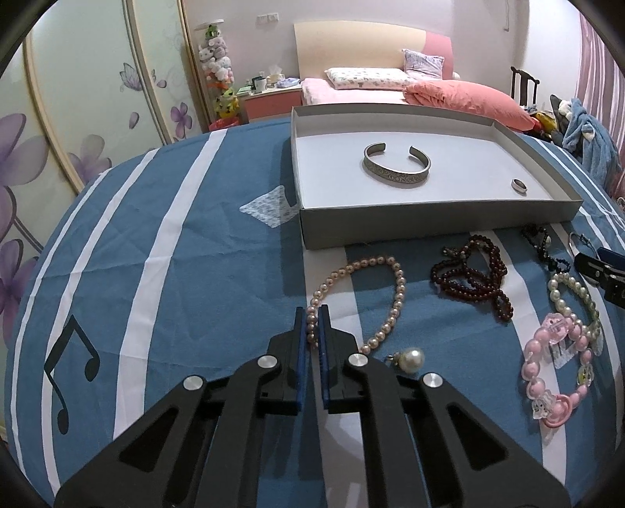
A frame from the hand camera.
**How far away from the viewer does point (150,262) sit? (Unit: m)**
0.16

**How far apart, point to point, are the shallow grey tray at pixel (429,226) and the engraved silver cuff at pixel (395,177)? (Unit: m)**
0.07

**In terms of distance to the camera, which is greater: the pink duvet at pixel (461,98) or the engraved silver cuff at pixel (395,177)?**
pink duvet

**Give me the difference in range between the shallow grey tray at pixel (429,226) and point (151,361), the first being farther. (Unit: m)**
0.03

